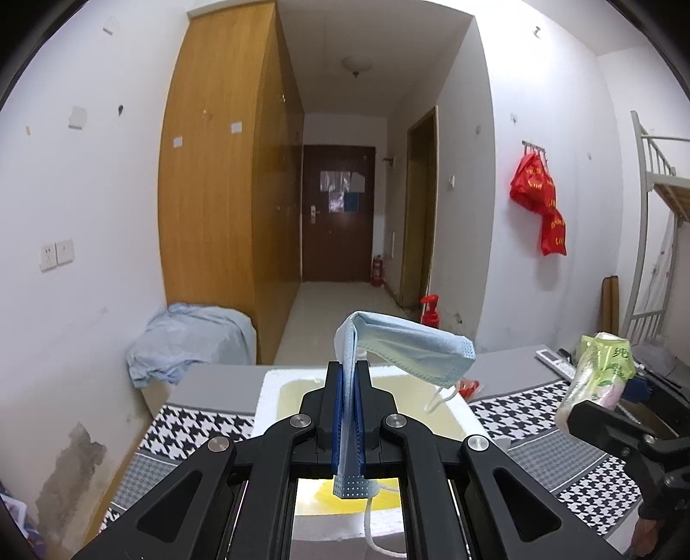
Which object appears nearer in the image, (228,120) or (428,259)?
(228,120)

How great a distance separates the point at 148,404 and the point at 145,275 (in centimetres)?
66.9

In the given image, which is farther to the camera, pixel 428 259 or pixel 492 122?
pixel 428 259

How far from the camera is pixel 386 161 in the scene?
342.3 cm

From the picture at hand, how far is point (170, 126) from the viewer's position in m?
1.009

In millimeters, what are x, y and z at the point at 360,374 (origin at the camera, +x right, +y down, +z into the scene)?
(6, 32, 110)

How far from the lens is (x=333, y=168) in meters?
3.477

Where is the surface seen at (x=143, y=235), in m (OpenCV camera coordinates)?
(-1.065, -0.337, 1.058)

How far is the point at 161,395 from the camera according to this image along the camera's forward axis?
3.089ft

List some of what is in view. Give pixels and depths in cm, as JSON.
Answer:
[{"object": "blue face mask", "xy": [414, 353], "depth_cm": 14.7}]

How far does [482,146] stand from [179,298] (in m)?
1.995

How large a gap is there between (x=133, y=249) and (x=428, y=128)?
8.035ft

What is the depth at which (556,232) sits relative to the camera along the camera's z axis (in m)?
1.171

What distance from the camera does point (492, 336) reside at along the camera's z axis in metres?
1.445

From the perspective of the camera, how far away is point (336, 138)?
10.963 feet

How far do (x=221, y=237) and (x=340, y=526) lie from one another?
55.10 inches

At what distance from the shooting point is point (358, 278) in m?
4.017

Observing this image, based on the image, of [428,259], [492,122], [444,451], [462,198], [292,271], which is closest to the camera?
[444,451]
